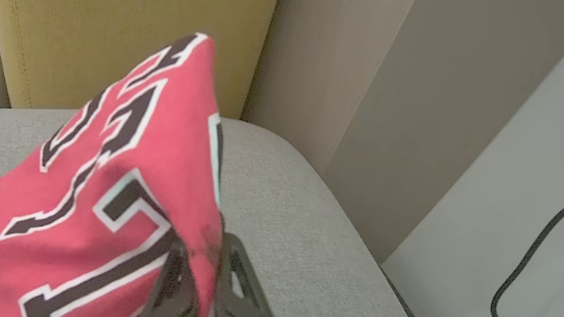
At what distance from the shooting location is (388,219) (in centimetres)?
59.5

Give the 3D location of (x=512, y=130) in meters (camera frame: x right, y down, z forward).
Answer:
(0.269, -0.030, 0.542)

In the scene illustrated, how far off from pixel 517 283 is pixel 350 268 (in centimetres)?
31.6

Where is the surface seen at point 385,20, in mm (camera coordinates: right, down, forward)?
(89, -120, 401)

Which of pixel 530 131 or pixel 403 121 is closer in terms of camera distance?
pixel 403 121

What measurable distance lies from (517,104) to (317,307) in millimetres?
380

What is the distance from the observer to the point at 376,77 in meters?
0.408

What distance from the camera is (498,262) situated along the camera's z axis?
0.552 metres

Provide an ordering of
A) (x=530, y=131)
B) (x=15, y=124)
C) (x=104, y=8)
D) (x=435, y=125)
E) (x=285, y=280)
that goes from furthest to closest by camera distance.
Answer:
1. (x=530, y=131)
2. (x=435, y=125)
3. (x=104, y=8)
4. (x=15, y=124)
5. (x=285, y=280)

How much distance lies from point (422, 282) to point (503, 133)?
0.241 m

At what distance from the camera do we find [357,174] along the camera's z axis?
0.488 m

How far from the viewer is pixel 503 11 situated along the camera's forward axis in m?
0.417

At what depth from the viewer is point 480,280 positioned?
57.1 cm

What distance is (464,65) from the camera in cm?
44.3

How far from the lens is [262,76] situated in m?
0.553

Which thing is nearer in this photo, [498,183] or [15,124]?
[15,124]

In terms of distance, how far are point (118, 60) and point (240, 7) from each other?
145mm
